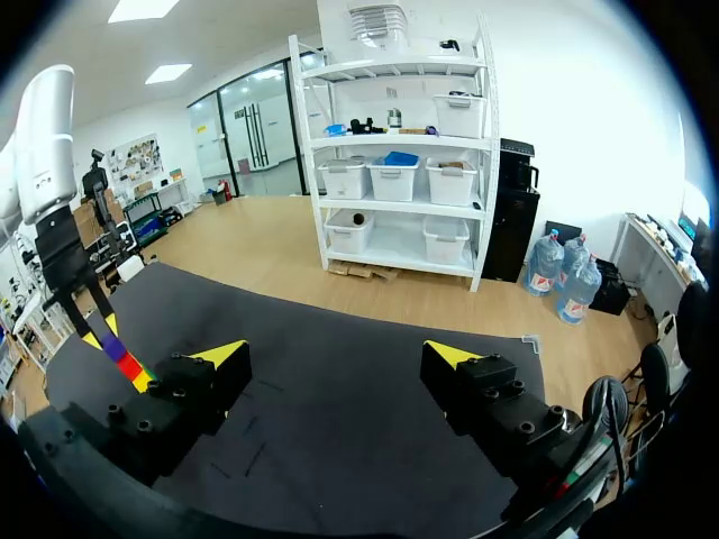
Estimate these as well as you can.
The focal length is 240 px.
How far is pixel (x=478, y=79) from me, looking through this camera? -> Roughly 1050 millimetres from the viewpoint.
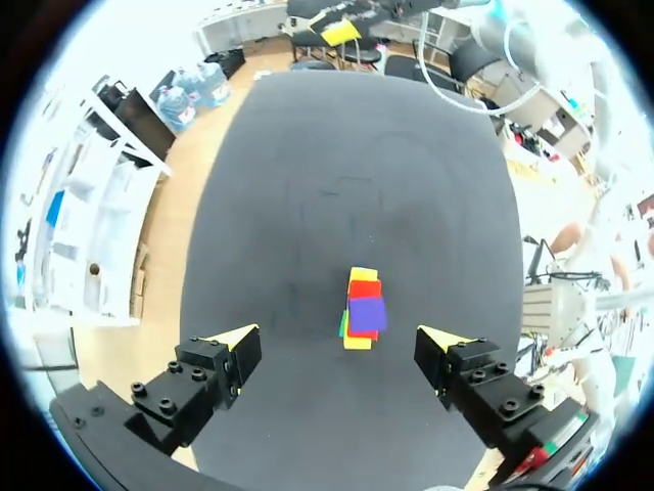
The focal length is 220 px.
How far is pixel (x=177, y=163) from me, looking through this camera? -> Roughly 1219 millimetres from the viewpoint.
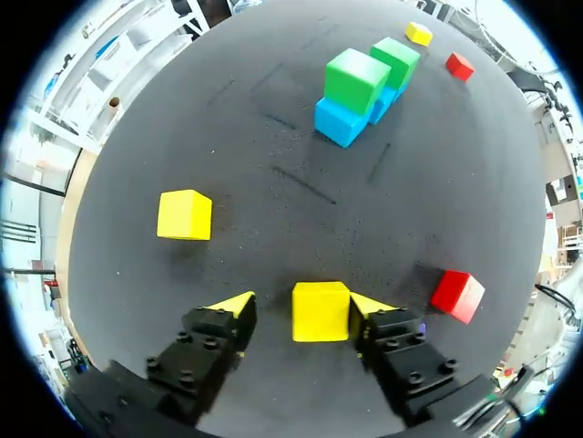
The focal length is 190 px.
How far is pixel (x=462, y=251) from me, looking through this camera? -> Roughly 119 millimetres from the viewpoint.
